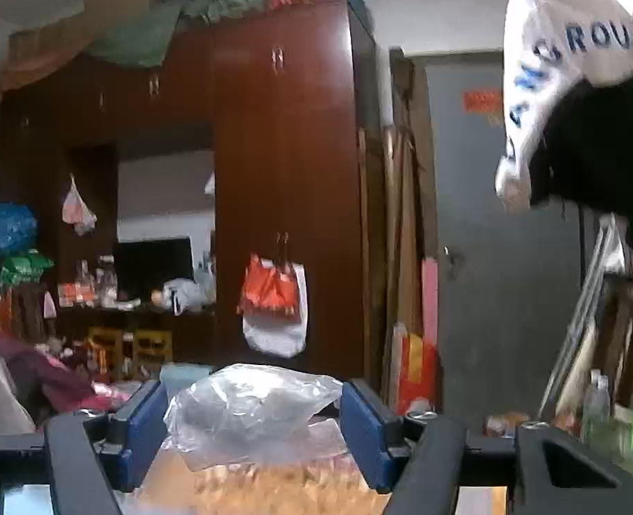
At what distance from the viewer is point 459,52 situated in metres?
2.735

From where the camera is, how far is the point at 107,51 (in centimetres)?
287.6

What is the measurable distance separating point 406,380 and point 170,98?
1983 mm

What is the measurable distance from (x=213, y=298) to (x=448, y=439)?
8.917 feet

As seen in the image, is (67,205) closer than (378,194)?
No

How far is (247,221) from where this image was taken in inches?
102.55

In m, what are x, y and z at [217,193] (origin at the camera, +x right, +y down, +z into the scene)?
(-0.515, -0.337, 2.663)

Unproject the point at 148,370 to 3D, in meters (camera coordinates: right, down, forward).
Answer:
(-0.936, 0.637, 2.745)

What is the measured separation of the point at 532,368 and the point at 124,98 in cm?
275.0

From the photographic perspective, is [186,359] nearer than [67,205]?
Yes

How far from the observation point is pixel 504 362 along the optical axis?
2490 millimetres

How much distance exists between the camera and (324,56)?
2476 millimetres

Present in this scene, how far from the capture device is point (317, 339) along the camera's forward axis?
2.473 meters

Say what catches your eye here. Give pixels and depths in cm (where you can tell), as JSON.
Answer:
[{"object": "brown wardrobe", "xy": [281, 165], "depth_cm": 254.9}, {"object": "crumpled clear plastic bag", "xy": [253, 409]}]

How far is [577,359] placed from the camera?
5.240ft

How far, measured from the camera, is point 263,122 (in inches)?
101.50

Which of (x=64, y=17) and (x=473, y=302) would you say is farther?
(x=64, y=17)

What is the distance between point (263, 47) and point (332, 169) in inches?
30.55
